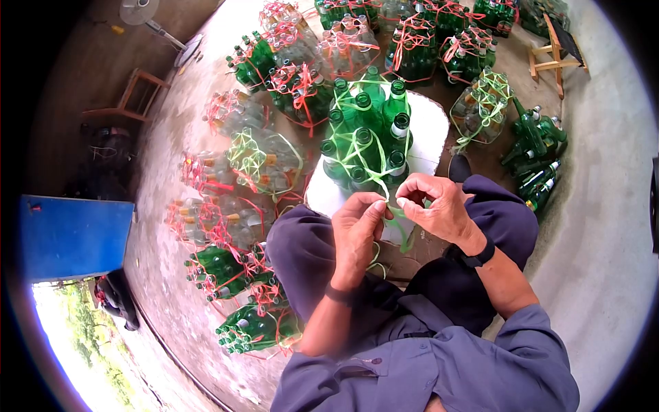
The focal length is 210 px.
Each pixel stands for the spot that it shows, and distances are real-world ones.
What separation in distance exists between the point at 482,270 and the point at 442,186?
0.539 feet

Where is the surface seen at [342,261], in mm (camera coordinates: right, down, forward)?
(-2, 83, 310)

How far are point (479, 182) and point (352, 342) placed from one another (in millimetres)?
475

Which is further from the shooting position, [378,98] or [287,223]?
[378,98]

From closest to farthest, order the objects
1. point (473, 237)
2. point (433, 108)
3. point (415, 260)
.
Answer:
point (473, 237) → point (433, 108) → point (415, 260)

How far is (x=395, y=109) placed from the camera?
42.8 centimetres

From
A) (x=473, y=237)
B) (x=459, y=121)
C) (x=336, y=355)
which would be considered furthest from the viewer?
(x=459, y=121)

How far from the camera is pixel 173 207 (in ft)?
2.590

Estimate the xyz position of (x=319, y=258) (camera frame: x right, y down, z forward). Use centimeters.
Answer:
(-4.1, 8.9, 35.4)

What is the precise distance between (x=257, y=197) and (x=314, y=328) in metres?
0.738

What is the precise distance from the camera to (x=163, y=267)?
1.117 metres

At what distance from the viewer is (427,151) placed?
1.851 ft

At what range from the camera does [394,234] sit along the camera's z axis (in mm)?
871

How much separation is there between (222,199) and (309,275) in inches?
24.53

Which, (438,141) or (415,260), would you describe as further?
(415,260)

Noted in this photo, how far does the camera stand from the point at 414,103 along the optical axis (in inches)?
22.26

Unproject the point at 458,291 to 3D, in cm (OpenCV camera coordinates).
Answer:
(24.2, 18.1, 37.5)

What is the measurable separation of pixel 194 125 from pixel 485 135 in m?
1.615

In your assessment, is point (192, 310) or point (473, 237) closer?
point (473, 237)

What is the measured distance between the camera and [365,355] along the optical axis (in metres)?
0.296

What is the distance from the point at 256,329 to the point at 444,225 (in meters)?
0.829

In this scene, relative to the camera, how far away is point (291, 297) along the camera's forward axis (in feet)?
1.188

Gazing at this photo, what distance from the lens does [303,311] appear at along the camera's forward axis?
37.7cm
